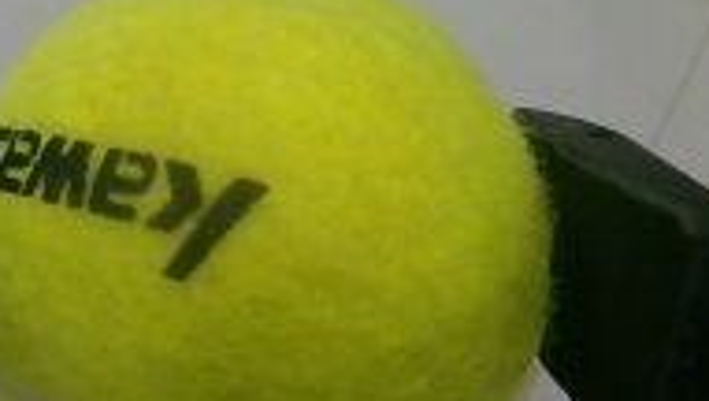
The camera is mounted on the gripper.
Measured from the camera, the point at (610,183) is 4 inches away.
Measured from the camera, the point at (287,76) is 3 inches away.
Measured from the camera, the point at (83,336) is 3 inches away.
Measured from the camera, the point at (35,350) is 3 inches away.
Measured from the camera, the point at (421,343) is 3 inches away.
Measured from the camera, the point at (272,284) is 3 inches away.
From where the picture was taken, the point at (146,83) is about 3 inches away.
